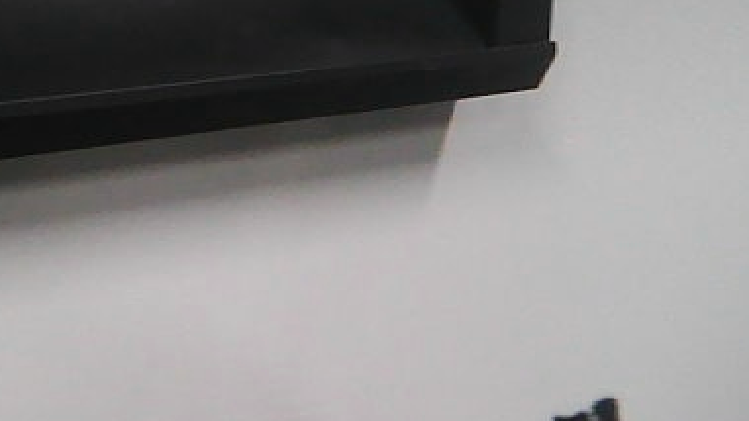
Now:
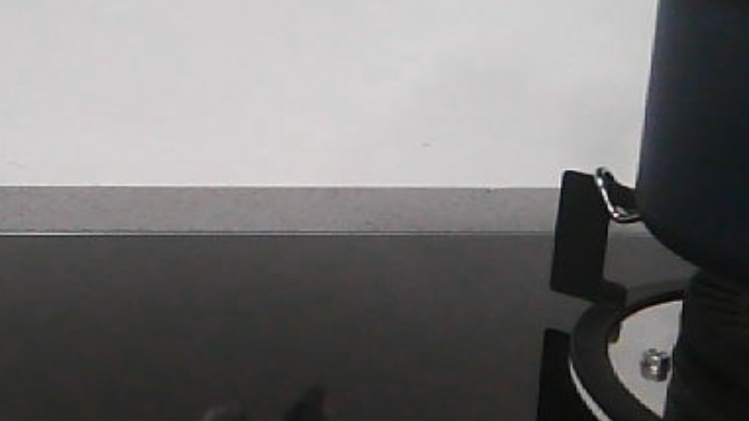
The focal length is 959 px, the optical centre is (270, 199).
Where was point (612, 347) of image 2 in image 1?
out of view
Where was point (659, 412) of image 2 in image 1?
out of view
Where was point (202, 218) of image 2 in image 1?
out of view
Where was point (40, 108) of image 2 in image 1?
out of view
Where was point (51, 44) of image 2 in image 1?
out of view
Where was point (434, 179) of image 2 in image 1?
out of view
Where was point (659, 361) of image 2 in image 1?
out of view
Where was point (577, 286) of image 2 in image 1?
out of view
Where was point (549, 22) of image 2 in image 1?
out of view
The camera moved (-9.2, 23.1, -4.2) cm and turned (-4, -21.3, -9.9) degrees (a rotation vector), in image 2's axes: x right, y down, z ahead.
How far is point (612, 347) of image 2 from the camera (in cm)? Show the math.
Match in image 1: out of view, so can't triangulate
Estimated depth ≈ 34.3 cm
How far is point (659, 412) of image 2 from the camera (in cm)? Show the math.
Match in image 1: out of view, so can't triangulate
Estimated depth ≈ 30.2 cm
